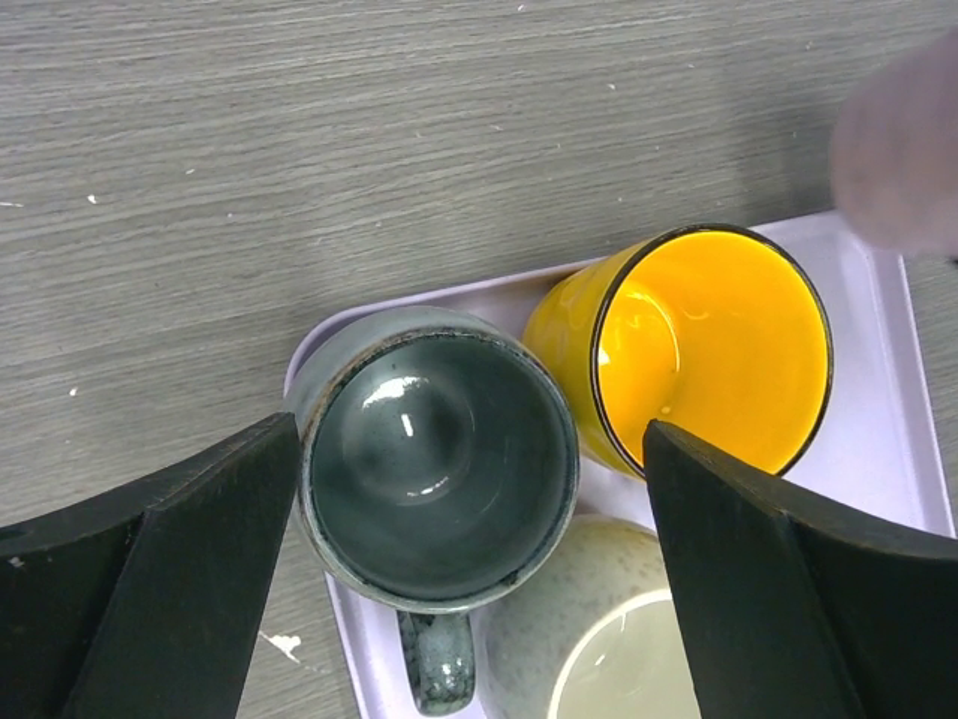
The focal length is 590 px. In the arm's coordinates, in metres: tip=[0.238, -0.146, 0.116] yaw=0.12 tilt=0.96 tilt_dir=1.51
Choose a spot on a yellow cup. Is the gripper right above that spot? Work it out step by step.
Yellow cup: at (696, 330)
Where the gripper would land: (416, 416)
Offset right in the picture ~ 0.115 m
Offset up in the picture ~ 0.037 m
Picture right, in the arm's axes = (cos(yaw), sin(yaw)) = (cos(0.12), sin(0.12)) = (0.993, 0.120)
Picture up, in the arm's axes = (-sin(yaw), cos(yaw)) = (-0.120, 0.993)
Move = offset right * picture right + offset up * picture up = 0.115 * (0.993, 0.120) + 0.037 * (-0.120, 0.993) = (0.110, 0.051) m
Goal = tip + move = (0.238, -0.146) + (0.110, 0.051) = (0.348, -0.095) m
Length of the move = sqrt(0.110**2 + 0.051**2) = 0.121 m
Lined up (within 0.02 m)? 0.121 >= 0.02, so no
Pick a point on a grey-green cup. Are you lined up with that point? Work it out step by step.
Grey-green cup: at (440, 478)
Where the gripper would land: (416, 416)
Offset right in the picture ~ 0.011 m
Offset up in the picture ~ -0.026 m
Picture right, in the arm's axes = (cos(yaw), sin(yaw)) = (cos(0.12), sin(0.12)) = (0.993, 0.120)
Picture up, in the arm's axes = (-sin(yaw), cos(yaw)) = (-0.120, 0.993)
Move = offset right * picture right + offset up * picture up = 0.011 * (0.993, 0.120) + (-0.026) * (-0.120, 0.993) = (0.014, -0.024) m
Goal = tip + move = (0.238, -0.146) + (0.014, -0.024) = (0.252, -0.170) m
Length of the move = sqrt(0.014**2 + (-0.024)**2) = 0.028 m
Lined up (within 0.02 m)? 0.028 >= 0.02, so no
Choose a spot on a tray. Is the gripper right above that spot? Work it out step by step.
Tray: at (873, 460)
Where the gripper would land: (416, 416)
Offset right in the picture ~ 0.243 m
Offset up in the picture ~ -0.023 m
Picture right, in the arm's axes = (cos(yaw), sin(yaw)) = (cos(0.12), sin(0.12)) = (0.993, 0.120)
Picture up, in the arm's axes = (-sin(yaw), cos(yaw)) = (-0.120, 0.993)
Move = offset right * picture right + offset up * picture up = 0.243 * (0.993, 0.120) + (-0.023) * (-0.120, 0.993) = (0.244, 0.006) m
Goal = tip + move = (0.238, -0.146) + (0.244, 0.006) = (0.482, -0.140) m
Length of the move = sqrt(0.244**2 + 0.006**2) = 0.244 m
Lined up (within 0.02 m)? 0.244 >= 0.02, so no
